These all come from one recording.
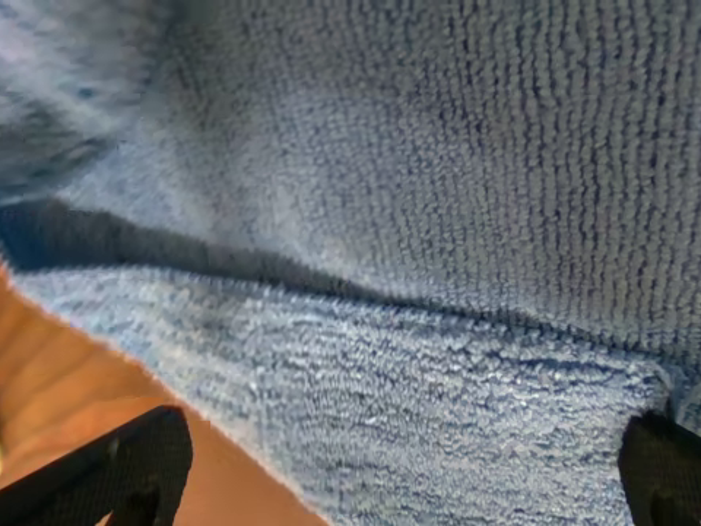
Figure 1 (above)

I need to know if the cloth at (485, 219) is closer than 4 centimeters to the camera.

no

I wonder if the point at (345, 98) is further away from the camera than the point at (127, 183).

no

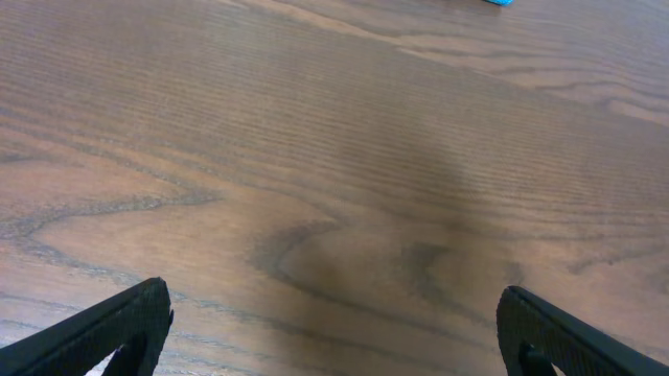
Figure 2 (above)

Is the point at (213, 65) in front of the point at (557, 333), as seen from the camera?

no

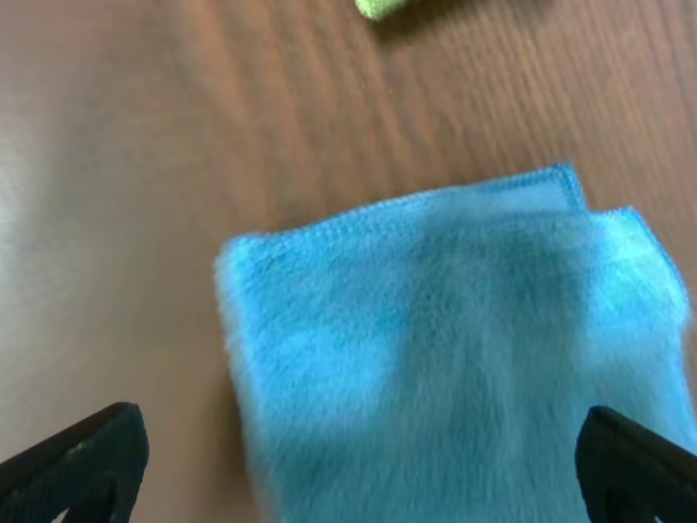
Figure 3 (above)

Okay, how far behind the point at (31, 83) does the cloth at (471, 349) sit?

roughly 3 centimeters

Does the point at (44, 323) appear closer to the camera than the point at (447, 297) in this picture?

yes

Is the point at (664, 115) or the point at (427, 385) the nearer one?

the point at (427, 385)

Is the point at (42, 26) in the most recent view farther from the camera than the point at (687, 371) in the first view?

yes

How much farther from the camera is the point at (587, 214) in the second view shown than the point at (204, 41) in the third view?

13 centimeters

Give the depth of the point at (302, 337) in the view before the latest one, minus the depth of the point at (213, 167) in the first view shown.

10 centimeters

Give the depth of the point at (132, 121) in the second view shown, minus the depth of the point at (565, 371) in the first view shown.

15 centimeters

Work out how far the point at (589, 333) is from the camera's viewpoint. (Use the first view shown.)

roughly 8 centimeters

